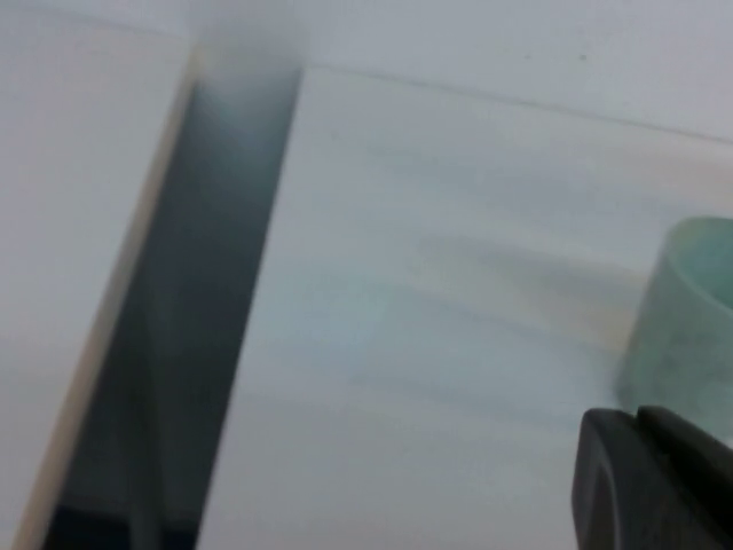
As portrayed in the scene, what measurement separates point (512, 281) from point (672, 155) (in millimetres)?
251

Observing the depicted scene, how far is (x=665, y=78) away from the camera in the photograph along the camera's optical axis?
567 mm

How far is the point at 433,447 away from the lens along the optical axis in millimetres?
311

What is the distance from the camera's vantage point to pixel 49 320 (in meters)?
0.33

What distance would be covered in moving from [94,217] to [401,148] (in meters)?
0.22

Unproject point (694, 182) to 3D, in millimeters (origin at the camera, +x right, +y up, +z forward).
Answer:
(255, 78, 537)

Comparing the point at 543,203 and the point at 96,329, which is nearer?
the point at 96,329

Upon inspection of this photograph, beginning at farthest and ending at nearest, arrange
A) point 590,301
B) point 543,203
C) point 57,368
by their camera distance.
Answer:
point 543,203
point 590,301
point 57,368

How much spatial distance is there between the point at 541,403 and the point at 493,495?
61 millimetres

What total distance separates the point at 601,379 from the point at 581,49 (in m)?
0.32

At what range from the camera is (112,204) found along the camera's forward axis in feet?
1.34

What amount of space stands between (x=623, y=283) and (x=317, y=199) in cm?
19.5

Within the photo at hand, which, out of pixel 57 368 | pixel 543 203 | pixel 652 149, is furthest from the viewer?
pixel 652 149

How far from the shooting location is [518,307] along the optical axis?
1.284 feet

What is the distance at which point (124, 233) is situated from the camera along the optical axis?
0.39m

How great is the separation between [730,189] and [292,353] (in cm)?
38.9

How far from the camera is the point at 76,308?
34.3 cm

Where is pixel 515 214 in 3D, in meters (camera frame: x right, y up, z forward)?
(0.102, 0.046, 0.463)

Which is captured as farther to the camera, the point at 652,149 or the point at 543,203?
the point at 652,149

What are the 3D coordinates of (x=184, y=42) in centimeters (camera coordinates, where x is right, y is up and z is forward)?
(-14.8, 20.2, 58.3)

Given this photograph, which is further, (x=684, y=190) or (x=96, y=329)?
(x=684, y=190)

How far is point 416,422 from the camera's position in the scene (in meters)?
0.32

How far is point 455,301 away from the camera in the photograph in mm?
386
